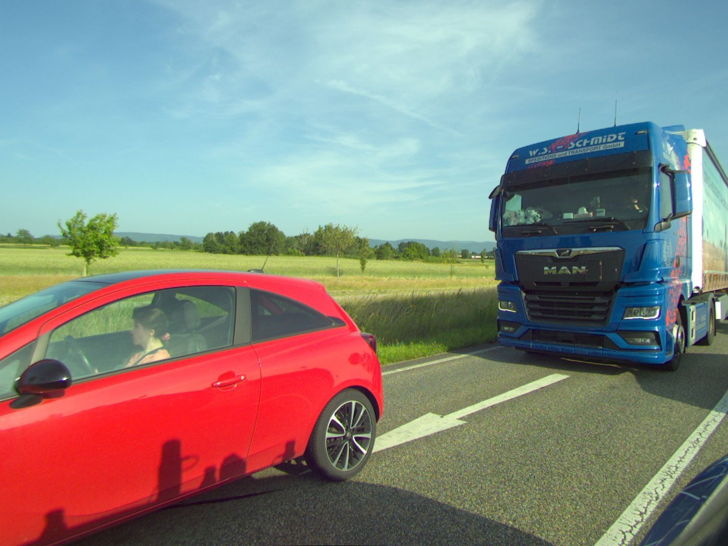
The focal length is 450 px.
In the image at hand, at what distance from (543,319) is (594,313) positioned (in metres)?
0.72

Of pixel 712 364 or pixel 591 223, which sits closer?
pixel 591 223

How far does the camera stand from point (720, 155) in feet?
34.2

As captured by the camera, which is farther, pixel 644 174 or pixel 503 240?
pixel 503 240

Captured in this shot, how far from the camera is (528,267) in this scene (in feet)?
24.8

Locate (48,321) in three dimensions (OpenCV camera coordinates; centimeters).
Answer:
(-149, 22, 203)

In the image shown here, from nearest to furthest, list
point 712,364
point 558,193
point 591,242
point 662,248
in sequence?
point 662,248 < point 591,242 < point 712,364 < point 558,193

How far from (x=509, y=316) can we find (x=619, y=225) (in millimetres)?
2105

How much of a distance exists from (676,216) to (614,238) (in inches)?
41.4

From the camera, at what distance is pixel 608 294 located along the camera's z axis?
22.4 feet

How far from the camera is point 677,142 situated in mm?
8042

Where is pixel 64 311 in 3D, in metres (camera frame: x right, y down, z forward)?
(-1.43, 0.18, 2.07)

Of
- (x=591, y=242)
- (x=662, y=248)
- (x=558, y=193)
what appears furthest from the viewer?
(x=558, y=193)

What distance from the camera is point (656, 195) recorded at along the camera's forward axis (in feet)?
21.3

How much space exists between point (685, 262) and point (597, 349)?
7.04ft

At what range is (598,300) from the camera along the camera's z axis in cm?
703

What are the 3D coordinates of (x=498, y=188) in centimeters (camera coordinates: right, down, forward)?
(229, -139, 792)

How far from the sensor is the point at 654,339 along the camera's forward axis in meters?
6.63

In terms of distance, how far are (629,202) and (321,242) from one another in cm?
2663

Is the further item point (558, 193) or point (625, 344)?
point (558, 193)

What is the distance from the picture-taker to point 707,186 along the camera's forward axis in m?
8.74

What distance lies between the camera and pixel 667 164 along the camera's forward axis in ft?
21.8

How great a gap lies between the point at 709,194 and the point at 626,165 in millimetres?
3398
